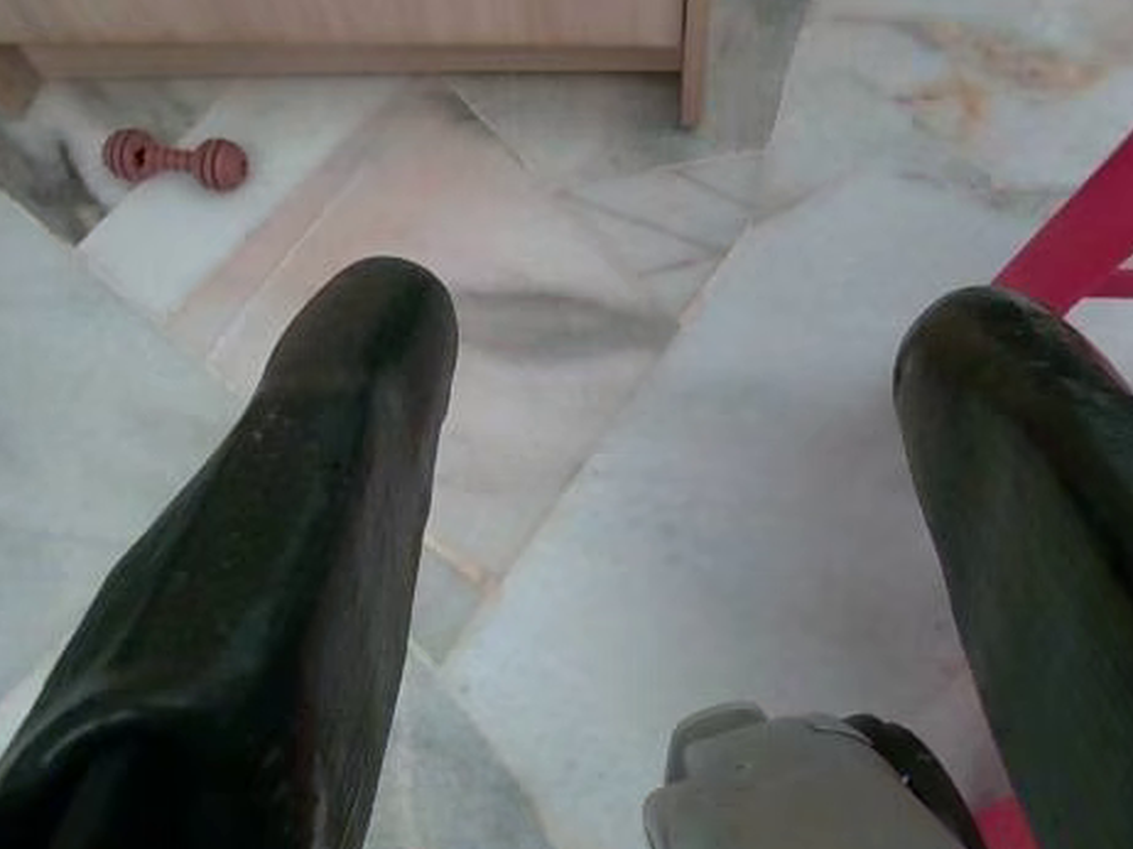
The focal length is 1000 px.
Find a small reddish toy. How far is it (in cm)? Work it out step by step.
Location: (219, 163)
Opposite edges: (103, 152), (247, 166)
Size in the image = √((247 - 103)² + (166 - 152)²) = 145 px
Real size ≈ 11.9 cm
Depth = focal length × real size / size in the image = 1000 × 11.9 / 145 = 82.1 cm
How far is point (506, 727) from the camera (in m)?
0.591
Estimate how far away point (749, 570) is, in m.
0.635
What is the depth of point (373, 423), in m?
0.073
